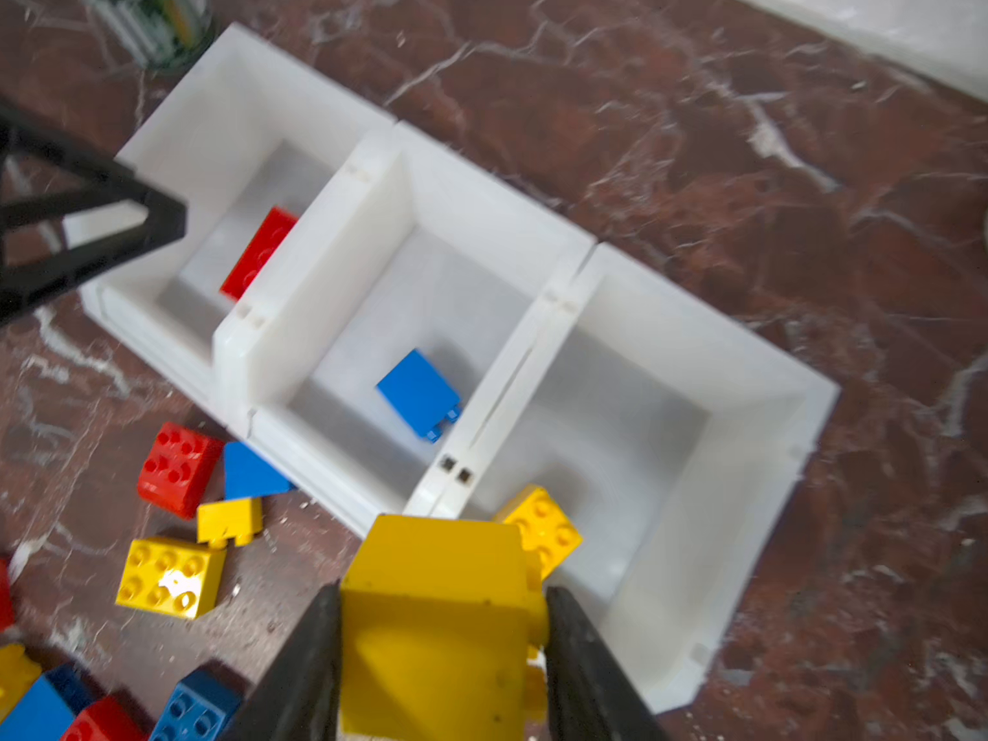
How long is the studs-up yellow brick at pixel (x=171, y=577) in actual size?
5.3 cm
